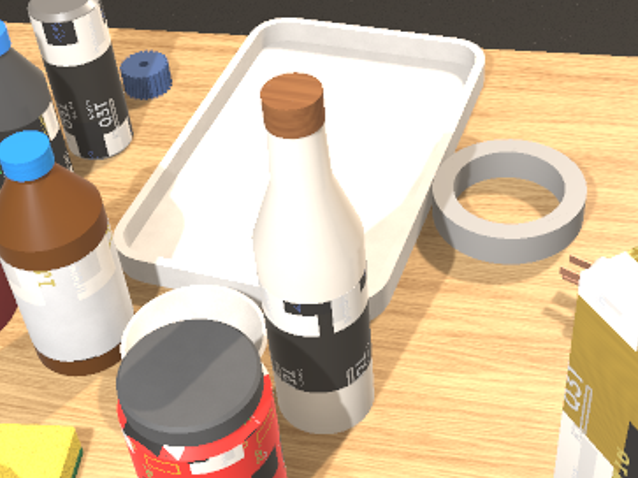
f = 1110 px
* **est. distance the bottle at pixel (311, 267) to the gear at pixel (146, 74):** 15.8 inches.
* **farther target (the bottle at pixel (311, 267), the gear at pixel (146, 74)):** The gear.
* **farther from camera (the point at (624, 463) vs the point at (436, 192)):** The point at (436, 192).
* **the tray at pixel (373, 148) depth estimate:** 33.5 inches.
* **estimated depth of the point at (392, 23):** 104.9 inches.
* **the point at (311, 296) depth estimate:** 22.8 inches.
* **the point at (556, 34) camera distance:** 101.4 inches.
